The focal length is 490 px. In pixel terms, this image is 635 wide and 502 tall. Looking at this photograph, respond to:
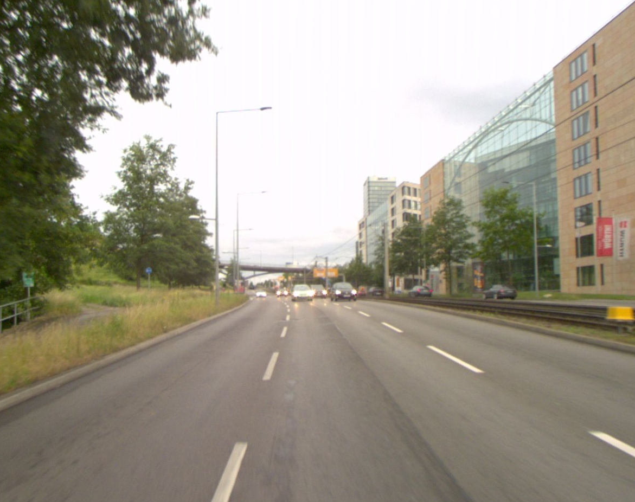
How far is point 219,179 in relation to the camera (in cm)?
2790

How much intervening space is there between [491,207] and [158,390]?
53715 mm

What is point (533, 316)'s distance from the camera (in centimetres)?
1813

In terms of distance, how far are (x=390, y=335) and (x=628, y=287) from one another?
49.3m

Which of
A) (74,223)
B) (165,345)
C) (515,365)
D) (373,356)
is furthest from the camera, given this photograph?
(74,223)

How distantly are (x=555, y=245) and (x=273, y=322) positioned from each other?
4442 cm

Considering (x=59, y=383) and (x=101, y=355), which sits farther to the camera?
(x=101, y=355)

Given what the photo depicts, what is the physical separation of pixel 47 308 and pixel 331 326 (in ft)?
41.1

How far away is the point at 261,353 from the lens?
11.0 m

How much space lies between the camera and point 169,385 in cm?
773

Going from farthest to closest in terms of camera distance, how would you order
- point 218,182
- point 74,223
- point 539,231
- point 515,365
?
1. point 539,231
2. point 218,182
3. point 74,223
4. point 515,365

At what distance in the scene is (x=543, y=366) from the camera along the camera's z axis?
29.6 ft

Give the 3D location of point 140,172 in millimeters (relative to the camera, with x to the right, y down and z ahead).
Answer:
(-15356, -6693, 40864)

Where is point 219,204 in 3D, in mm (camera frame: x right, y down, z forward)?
(-5780, -2593, 27699)

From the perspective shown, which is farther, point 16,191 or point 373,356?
point 373,356

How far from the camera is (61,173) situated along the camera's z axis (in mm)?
7946

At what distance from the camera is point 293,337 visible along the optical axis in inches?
546

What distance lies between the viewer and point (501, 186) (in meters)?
55.9

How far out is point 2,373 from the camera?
6890mm

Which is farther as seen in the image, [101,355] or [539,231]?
[539,231]

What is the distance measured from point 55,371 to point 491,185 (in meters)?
54.7

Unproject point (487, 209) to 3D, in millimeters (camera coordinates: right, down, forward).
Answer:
(17626, -4236, 57043)

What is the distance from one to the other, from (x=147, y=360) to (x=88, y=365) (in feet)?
6.22
